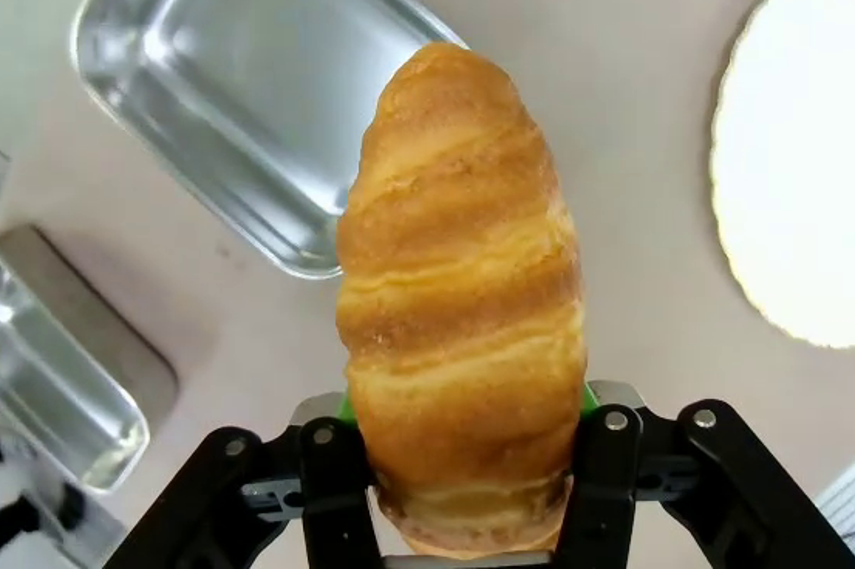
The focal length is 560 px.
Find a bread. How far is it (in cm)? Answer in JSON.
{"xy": [461, 305], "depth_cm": 10.0}
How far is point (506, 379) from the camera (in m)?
0.10
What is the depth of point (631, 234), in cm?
27.5
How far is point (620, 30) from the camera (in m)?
0.25
